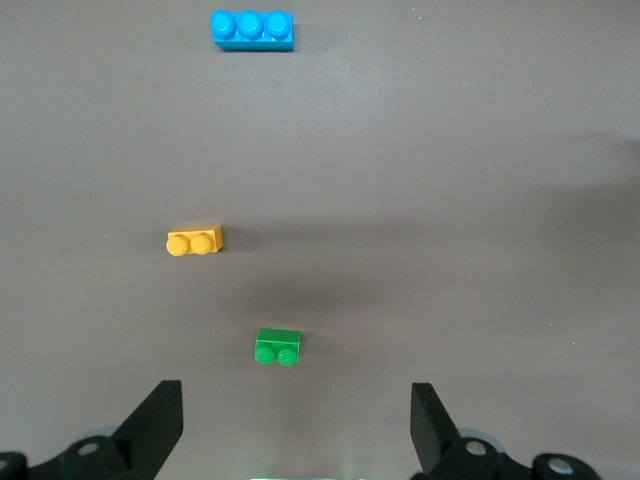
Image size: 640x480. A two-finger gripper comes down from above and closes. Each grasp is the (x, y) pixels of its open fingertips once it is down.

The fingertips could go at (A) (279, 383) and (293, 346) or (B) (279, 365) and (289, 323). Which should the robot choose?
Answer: B

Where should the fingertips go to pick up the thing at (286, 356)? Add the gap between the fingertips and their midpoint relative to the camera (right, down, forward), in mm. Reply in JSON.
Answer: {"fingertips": [[249, 342], [307, 340]], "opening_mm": 84, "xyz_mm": [-66, 143, 571]}

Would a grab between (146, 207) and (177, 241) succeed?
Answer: No

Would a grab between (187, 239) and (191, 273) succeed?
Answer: No

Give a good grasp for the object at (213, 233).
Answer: [[193, 222], [198, 256]]

